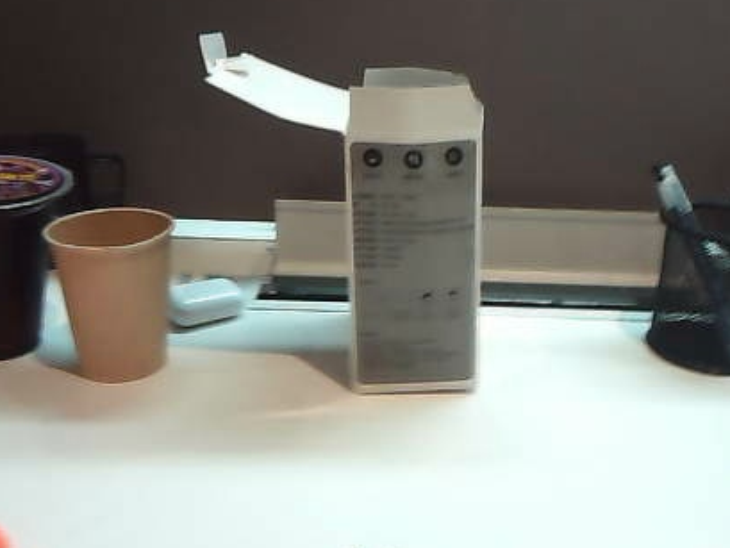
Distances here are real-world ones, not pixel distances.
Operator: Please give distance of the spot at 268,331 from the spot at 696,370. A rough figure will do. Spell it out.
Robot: twelve inches
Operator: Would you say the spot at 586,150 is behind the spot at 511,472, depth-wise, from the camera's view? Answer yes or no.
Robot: yes
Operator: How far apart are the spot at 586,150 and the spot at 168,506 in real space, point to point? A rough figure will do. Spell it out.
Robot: eighteen inches
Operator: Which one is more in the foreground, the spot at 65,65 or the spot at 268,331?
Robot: the spot at 268,331
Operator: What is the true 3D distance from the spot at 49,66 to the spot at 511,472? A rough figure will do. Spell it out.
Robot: twenty inches
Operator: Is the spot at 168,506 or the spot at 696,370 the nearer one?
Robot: the spot at 168,506
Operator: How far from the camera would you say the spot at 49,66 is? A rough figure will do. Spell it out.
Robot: twenty-eight inches
